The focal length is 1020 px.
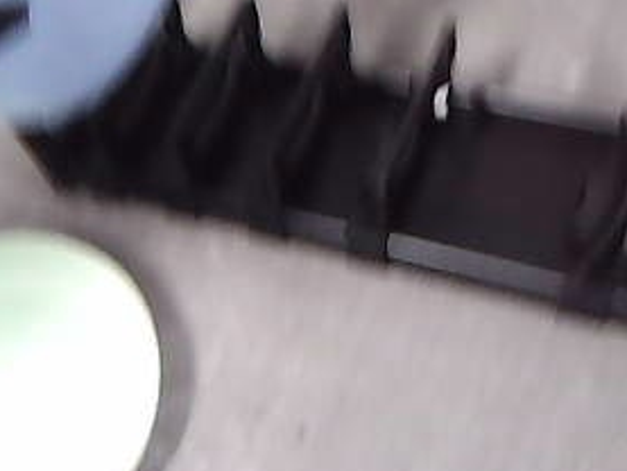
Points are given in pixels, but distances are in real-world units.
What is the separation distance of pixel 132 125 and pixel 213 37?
89 millimetres

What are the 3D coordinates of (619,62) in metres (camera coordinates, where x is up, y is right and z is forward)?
(0.093, 0.165, 0.590)

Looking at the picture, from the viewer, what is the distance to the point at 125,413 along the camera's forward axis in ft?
1.761

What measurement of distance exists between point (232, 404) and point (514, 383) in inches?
5.64

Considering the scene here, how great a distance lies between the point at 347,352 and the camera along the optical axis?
533 millimetres

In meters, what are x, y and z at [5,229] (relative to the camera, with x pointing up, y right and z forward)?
(0.004, -0.188, 0.613)

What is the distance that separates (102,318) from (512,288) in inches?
8.78

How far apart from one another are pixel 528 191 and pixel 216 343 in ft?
0.600

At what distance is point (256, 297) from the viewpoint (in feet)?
1.833

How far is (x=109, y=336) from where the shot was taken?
0.563 metres

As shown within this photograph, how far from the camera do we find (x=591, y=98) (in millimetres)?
582

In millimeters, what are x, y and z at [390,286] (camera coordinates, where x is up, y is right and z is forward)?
(-27, 41, 548)

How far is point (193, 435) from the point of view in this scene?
1.723 ft

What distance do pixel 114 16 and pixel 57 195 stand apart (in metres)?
0.190

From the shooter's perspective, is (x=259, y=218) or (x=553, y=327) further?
(x=259, y=218)

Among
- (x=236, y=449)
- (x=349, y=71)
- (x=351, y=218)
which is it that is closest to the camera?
(x=236, y=449)

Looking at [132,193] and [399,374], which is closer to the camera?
[399,374]

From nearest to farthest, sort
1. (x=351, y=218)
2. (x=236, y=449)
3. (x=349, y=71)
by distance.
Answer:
(x=236, y=449) → (x=351, y=218) → (x=349, y=71)

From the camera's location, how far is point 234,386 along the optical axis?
1.755ft

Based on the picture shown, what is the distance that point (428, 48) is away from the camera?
619 mm

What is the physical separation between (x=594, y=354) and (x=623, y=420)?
0.036 meters

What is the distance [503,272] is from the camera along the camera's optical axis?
524mm
